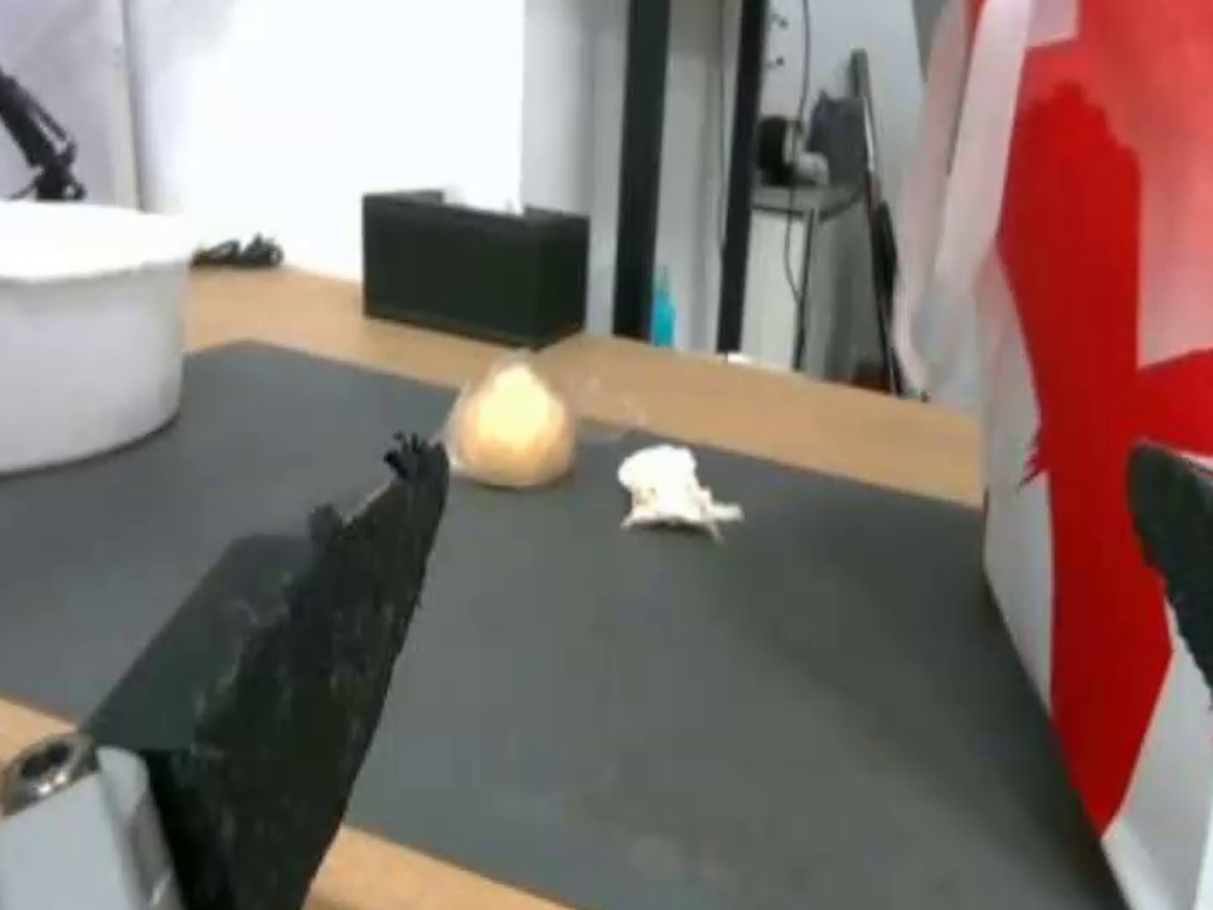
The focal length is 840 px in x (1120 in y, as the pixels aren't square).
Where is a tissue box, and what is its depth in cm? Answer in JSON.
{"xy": [489, 276], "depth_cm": 82.4}
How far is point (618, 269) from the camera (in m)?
1.077
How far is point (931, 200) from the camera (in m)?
0.339
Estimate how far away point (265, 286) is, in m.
0.924
